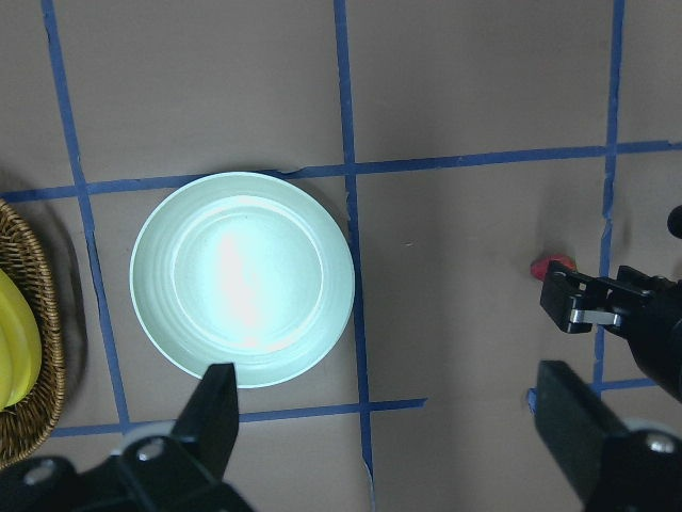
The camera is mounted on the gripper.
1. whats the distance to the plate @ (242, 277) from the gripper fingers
31.9 cm away.
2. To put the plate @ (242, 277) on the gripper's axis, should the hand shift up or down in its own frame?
You'd move down.
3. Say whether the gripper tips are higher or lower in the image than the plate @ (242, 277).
In the image, the gripper tips appear lower than the plate @ (242, 277).
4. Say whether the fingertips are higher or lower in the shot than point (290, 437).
In the shot, the fingertips appear higher than point (290, 437).
